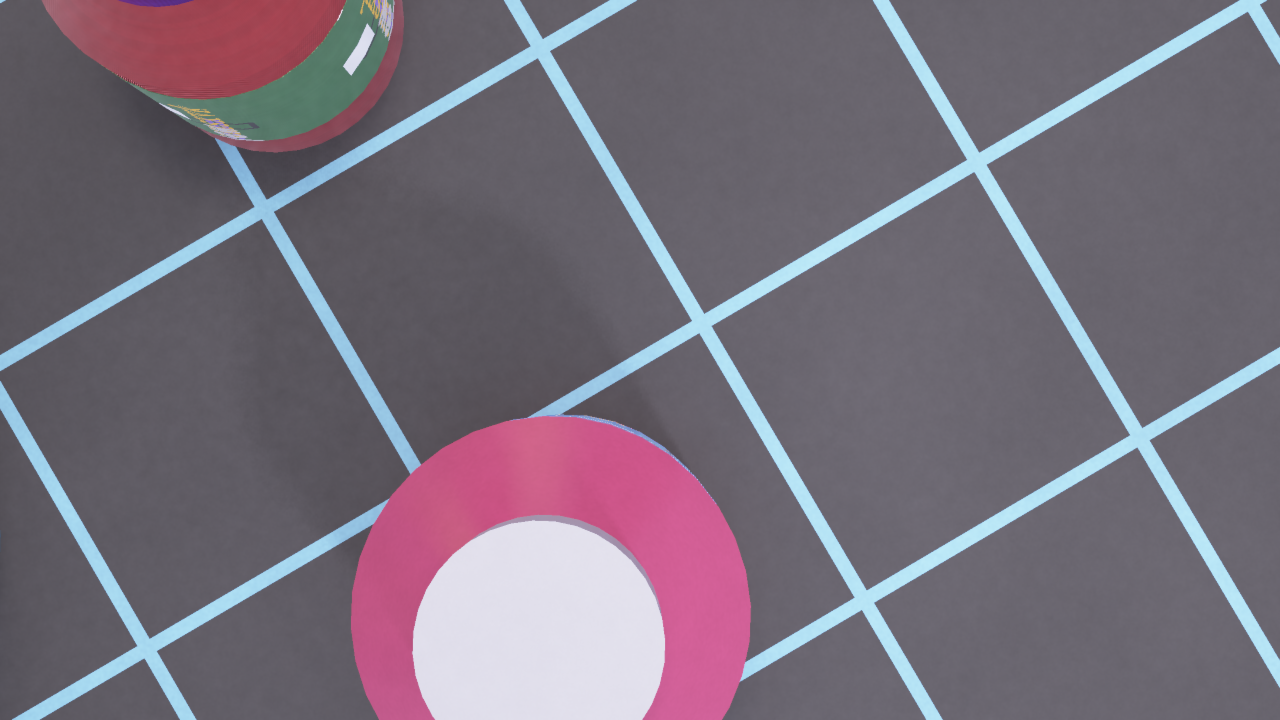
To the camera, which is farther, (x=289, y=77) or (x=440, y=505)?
(x=289, y=77)

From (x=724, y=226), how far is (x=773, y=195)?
10mm

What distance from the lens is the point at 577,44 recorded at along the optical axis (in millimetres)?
342

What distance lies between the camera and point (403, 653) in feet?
0.819

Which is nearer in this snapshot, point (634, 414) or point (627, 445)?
point (627, 445)

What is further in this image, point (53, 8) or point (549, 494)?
point (53, 8)

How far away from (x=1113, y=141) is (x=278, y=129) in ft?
0.479

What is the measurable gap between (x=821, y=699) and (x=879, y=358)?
0.200ft

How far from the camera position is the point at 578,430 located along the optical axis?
0.261 m

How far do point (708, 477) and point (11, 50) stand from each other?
0.476ft

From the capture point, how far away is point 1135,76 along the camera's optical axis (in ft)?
1.124

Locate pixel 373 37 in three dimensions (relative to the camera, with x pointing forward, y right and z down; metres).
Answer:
(0.313, -0.043, -0.052)

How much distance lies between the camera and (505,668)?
229mm

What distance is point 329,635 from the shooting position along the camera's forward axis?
1.114 feet

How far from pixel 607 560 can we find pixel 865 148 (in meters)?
0.136

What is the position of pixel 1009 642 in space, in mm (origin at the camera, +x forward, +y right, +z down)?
(340, 65, 50)

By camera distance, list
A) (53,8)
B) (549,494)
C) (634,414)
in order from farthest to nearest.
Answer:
(634,414) > (53,8) > (549,494)

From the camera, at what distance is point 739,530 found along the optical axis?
1.116 ft

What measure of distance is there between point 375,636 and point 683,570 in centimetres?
4.2

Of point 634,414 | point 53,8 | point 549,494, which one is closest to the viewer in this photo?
point 549,494

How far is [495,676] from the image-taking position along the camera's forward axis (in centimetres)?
22.8

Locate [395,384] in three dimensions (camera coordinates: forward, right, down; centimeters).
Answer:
(34.1, -4.3, 0.4)

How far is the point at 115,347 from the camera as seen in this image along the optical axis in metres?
0.341
